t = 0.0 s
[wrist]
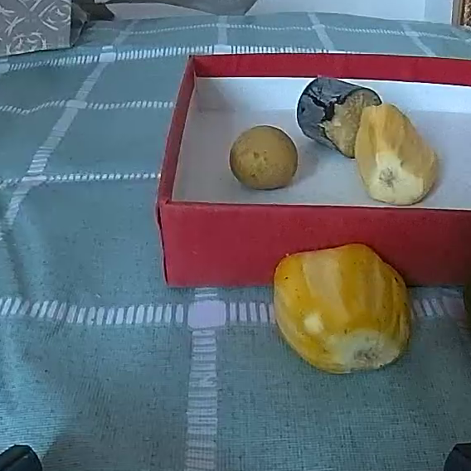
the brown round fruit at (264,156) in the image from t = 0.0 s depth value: 25.7 cm.
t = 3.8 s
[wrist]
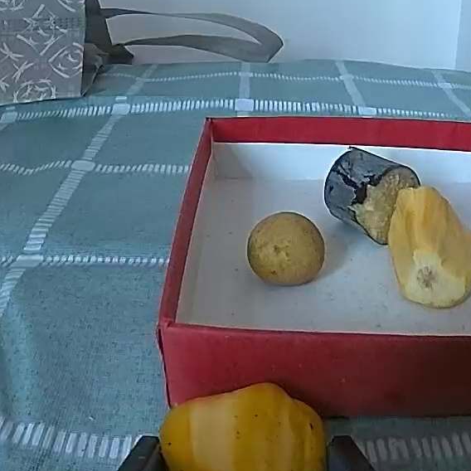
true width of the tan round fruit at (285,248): 3.0 cm.
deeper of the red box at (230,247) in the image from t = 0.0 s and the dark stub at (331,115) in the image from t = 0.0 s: The dark stub.
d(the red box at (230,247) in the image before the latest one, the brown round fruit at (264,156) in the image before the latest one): 6.8 cm.
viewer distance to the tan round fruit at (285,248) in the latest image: 22.9 cm.
